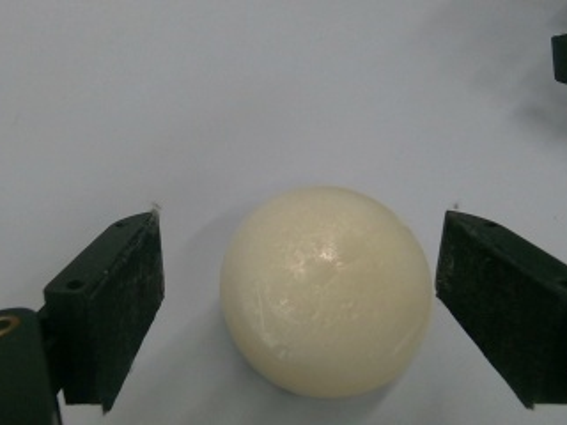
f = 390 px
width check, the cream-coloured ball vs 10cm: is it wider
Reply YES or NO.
NO
